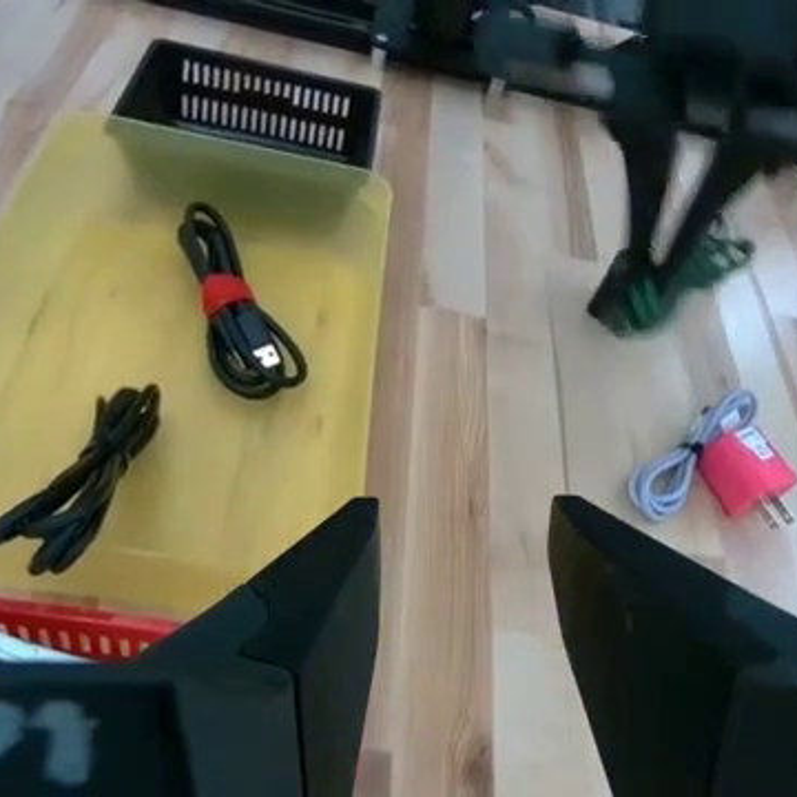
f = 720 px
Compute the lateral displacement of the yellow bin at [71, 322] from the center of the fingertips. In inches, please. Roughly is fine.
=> left by 8 in
